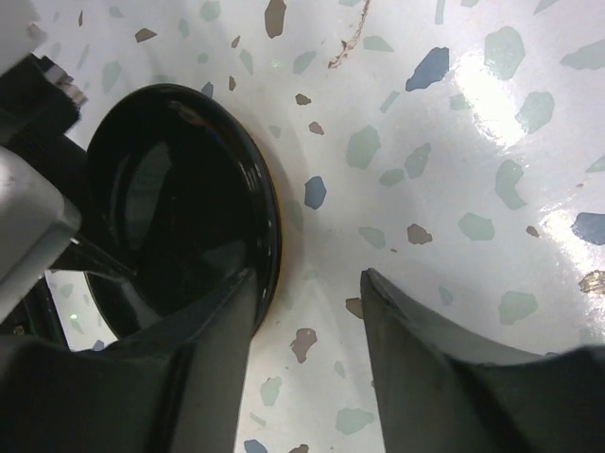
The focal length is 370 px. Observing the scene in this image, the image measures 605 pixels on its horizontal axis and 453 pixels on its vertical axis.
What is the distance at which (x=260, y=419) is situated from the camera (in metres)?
0.204

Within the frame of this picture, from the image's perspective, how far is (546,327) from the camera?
143 millimetres

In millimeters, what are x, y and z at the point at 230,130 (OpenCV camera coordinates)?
(-37, -47, 172)

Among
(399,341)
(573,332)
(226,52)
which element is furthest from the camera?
(226,52)

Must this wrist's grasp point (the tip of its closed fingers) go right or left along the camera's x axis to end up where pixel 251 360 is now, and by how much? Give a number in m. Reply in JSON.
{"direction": "left", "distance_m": 0.030}

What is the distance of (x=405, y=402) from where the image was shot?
0.082m

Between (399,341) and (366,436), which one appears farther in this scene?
(366,436)

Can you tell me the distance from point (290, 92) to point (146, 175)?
0.092 metres

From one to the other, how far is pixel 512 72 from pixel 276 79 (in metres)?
0.107

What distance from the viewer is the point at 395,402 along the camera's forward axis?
92 mm

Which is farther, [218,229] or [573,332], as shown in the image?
[218,229]

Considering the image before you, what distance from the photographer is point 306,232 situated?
185 millimetres

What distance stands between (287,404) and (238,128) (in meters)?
0.142

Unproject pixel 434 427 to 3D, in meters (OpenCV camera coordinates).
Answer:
(0.022, 0.034, 0.065)

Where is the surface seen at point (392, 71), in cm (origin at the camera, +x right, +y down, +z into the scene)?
(3.6, -7.1, 16.3)

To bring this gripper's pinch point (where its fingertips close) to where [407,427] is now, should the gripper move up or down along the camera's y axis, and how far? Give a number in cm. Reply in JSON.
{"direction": "down", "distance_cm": 2.5}

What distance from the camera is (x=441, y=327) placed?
0.285ft

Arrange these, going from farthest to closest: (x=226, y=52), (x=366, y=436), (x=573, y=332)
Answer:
(x=226, y=52) > (x=366, y=436) > (x=573, y=332)

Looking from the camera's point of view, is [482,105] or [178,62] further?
[178,62]

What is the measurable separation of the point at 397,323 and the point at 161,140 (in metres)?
0.164

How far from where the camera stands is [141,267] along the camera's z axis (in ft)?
0.710

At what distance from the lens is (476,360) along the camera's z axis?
60 mm

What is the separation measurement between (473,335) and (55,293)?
0.304 metres

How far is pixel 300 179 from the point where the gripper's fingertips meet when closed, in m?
0.057

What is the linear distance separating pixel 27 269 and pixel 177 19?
0.632ft

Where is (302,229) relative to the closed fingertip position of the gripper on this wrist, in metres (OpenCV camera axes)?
(-0.002, -0.019, 0.037)

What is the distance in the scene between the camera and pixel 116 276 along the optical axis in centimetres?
20.5
